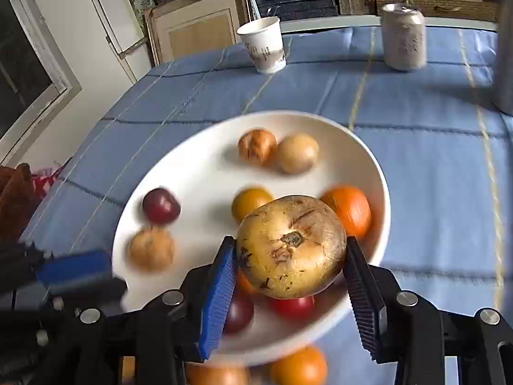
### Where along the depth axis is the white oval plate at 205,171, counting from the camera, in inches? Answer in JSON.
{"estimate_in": 12.4}

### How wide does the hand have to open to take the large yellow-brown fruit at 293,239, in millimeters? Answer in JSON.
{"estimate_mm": 43}

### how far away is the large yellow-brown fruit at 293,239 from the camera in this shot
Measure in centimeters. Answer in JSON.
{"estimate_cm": 10.6}

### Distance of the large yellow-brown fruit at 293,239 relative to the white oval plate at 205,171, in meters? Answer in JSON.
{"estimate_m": 0.231}

